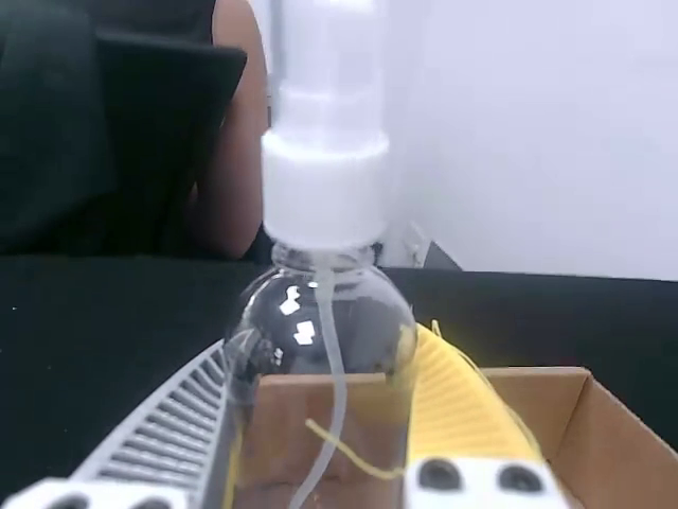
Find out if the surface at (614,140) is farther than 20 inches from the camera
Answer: Yes
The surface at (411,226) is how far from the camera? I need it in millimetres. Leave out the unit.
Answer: 1495
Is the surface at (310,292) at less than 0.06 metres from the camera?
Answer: No
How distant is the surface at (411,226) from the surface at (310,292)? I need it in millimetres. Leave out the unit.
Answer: 1427
